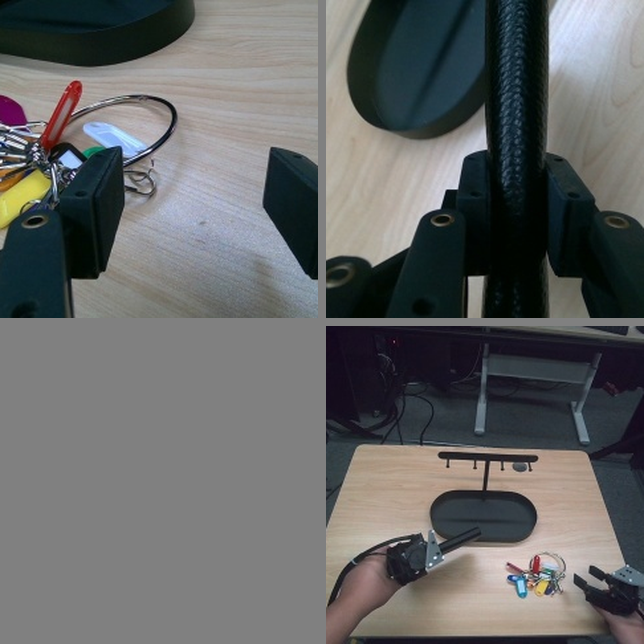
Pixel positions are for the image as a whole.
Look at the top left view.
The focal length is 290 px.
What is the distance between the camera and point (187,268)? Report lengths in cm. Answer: 12.0 cm
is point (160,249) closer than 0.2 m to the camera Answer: yes
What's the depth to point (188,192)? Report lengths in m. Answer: 0.145 m
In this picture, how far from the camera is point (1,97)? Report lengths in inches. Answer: 8.4 in
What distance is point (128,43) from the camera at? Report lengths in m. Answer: 0.228 m
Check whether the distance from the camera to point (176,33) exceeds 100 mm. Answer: yes
